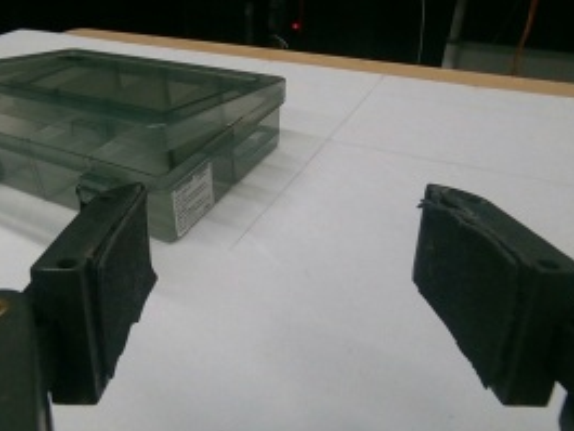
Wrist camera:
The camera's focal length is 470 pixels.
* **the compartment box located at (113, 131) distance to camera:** 21 cm.
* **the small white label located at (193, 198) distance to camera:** 24 cm.
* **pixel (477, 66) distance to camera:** 160 cm.
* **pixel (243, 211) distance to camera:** 27 cm.
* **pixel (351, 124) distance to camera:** 36 cm.
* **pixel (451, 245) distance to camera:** 9 cm.
